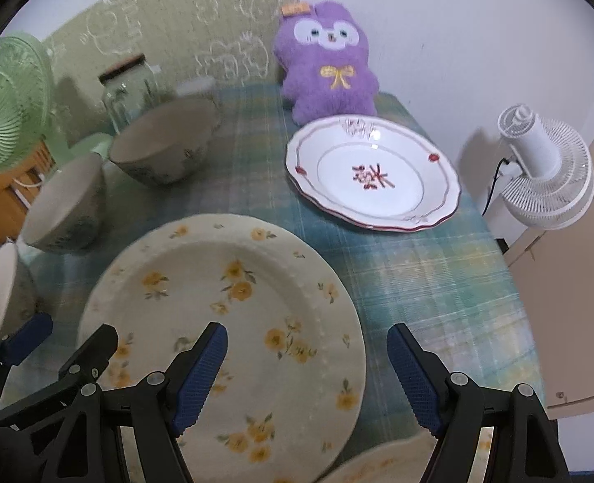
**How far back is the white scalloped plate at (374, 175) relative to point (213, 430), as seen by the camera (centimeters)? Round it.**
by 13 centimetres

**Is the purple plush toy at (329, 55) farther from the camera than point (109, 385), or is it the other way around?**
The purple plush toy at (329, 55) is the farther one.

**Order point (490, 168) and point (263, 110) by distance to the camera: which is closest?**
Point (263, 110) is in front.

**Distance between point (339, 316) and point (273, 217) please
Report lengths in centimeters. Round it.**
roughly 12 centimetres

